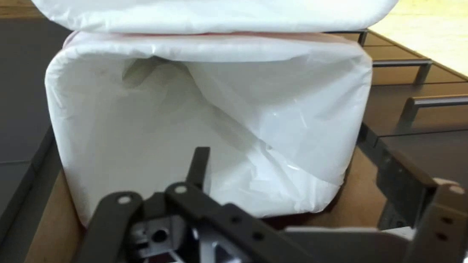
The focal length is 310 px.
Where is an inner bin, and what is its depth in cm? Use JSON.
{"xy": [137, 114], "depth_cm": 53.3}
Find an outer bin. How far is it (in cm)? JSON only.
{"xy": [214, 18], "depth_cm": 30.5}
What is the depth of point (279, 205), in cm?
48.4
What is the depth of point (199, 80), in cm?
58.1
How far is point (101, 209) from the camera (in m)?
0.101
